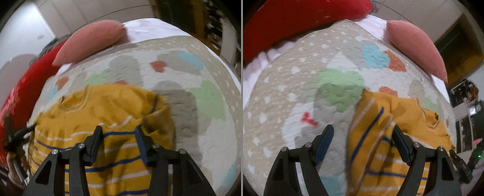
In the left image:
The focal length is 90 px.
Is the gap between the camera and the small yellow striped sweater seen at (105, 114) smaller than 100 mm?
Answer:
No.
What depth does the camera see the patterned quilt seen at (188, 135) at?
Answer:
~104 mm.
What is the distance between the camera and the spot at pixel (128, 144)?
Answer:
~101 mm.
depth of the spot at pixel (187, 49)
Answer:
~194 mm.
For the spot at pixel (137, 82) and the spot at pixel (90, 75), which is farther from the camera?
Answer:
The spot at pixel (90, 75).
Would you say the spot at pixel (88, 93) lies more than 390 mm from where the camera is?
Answer:
No.
What's the range from the camera to the spot at pixel (122, 183)?
Answer:
~77 mm.
